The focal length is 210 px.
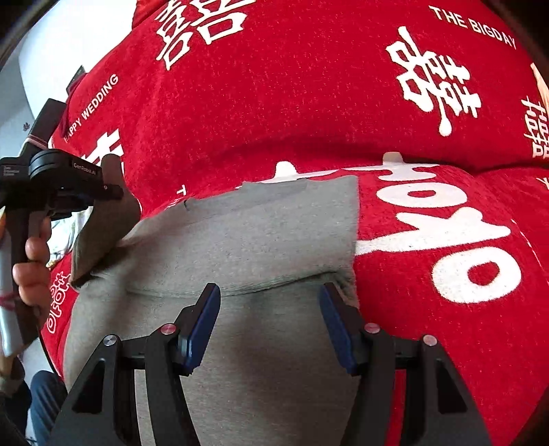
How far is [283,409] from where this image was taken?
94 mm

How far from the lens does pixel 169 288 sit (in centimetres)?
19.8

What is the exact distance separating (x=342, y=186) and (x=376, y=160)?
141 mm

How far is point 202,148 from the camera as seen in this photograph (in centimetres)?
36.1

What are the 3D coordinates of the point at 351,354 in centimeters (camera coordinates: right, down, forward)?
(3.1, 4.5, 6.5)

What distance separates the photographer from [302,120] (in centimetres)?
27.8

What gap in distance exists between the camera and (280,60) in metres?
0.25

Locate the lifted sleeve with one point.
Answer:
[103,237]

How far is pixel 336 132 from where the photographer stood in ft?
0.90

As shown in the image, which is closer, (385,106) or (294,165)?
(385,106)

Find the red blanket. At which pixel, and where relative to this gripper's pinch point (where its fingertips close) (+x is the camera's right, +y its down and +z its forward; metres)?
[343, 103], offset (0.106, -0.224, 0.119)

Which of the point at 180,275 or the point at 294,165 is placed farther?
the point at 294,165

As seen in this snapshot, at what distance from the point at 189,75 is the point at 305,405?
0.48 m

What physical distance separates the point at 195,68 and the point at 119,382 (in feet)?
1.46

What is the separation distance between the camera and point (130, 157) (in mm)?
445

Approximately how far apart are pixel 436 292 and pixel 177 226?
1.093 feet

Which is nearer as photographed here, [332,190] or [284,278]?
[284,278]

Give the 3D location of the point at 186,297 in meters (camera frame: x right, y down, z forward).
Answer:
(-0.080, 0.062, 0.189)

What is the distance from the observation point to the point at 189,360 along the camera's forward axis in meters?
0.06
